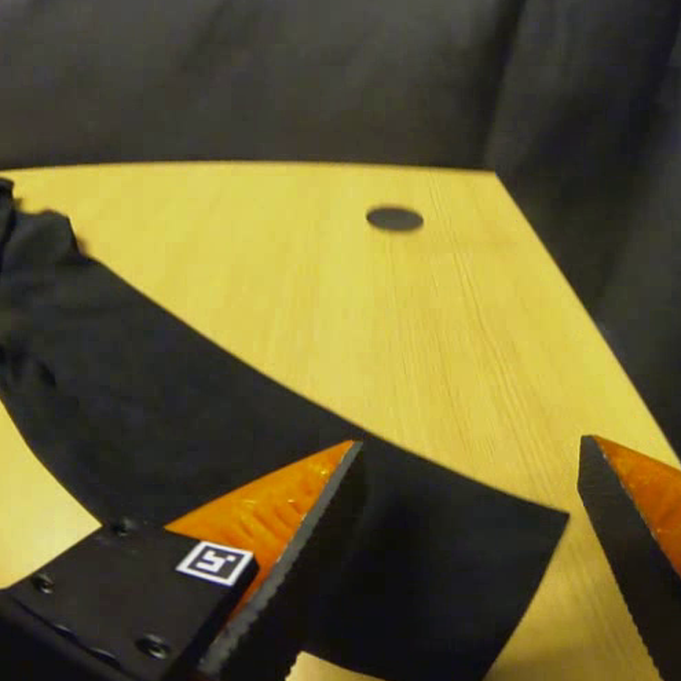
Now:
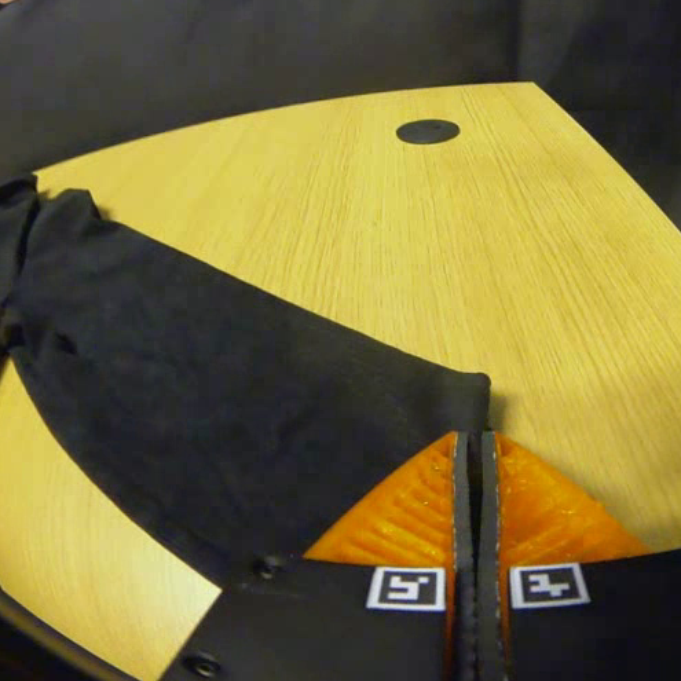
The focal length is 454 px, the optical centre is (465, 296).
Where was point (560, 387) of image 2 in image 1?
[499, 477]
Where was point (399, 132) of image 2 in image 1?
[369, 215]
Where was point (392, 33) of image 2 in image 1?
[376, 108]
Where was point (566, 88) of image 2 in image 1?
[523, 185]
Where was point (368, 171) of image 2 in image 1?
[338, 252]
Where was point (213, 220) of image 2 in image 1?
[189, 276]
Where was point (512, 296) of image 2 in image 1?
[459, 392]
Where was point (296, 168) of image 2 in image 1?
[269, 235]
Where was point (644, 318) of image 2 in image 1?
[568, 419]
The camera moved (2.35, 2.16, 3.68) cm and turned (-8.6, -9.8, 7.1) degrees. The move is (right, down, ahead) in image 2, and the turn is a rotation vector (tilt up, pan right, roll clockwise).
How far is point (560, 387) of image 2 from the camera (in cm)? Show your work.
Same point in image 1: (499, 477)
Lens distortion: too large to triangulate
Estimated depth ~ 18.6 cm
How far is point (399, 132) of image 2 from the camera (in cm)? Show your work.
Same point in image 1: (369, 215)
Lens distortion: too large to triangulate
Estimated depth ~ 39.2 cm
